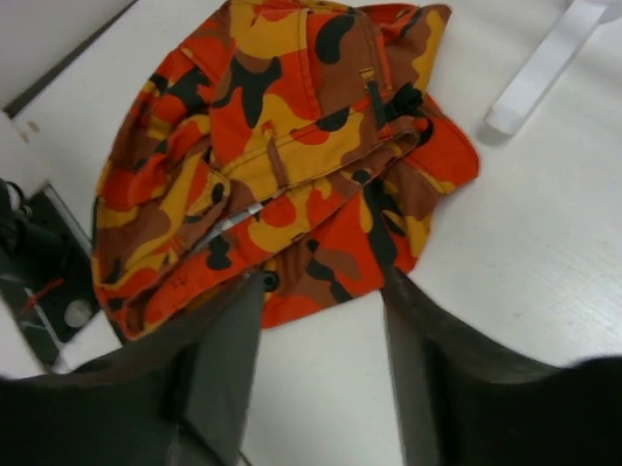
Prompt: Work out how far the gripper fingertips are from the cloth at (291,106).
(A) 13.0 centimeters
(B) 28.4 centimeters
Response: (B) 28.4 centimeters

